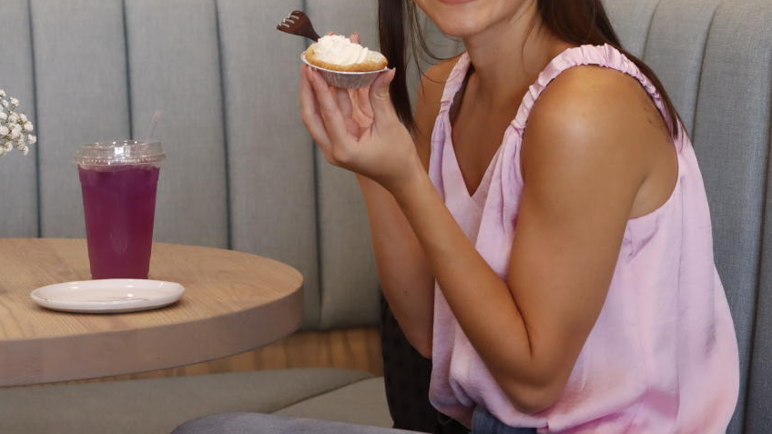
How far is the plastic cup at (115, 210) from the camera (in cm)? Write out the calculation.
Edge pixels: (119, 140), (119, 279)
Actual size ≈ 15.0 cm
Size in the image = 279 − 140 = 139 px
Focal length ≈ 1220 px
Depth = focal length × actual size / size in the image = 1220 × 15.0 / 139 = 131.7 cm
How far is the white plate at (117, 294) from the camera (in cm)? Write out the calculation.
Edge pixels: (30, 296), (182, 296)
Actual size ≈ 14.8 cm
Size in the image = 182 − 30 = 152 px
Depth = focal length × actual size / size in the image = 1220 × 14.8 / 152 = 118.8 cm
